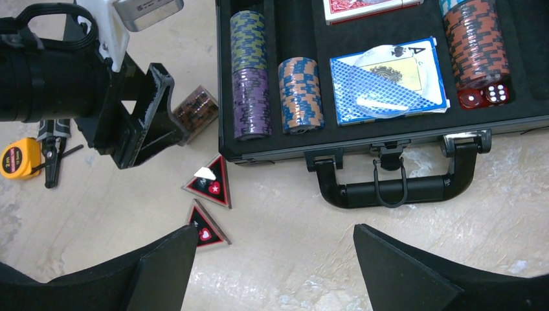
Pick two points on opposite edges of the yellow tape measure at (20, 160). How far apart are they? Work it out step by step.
Actual size ≈ 5.8 cm
Opposite edges: (20, 140), (20, 179)
Size in pixels = 179 − 140 = 39 px
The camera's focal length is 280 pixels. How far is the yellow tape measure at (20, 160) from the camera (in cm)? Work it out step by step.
Depth = focal length × actual size / size in pixels = 280 × 5.8 / 39 = 41.6 cm
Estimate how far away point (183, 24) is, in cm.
39.7
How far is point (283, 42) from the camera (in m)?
0.300
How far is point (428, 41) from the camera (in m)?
0.243
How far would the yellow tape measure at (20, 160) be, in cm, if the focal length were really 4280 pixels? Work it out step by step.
Depth = focal length × actual size / size in pixels = 4280 × 5.8 / 39 = 636.5 cm
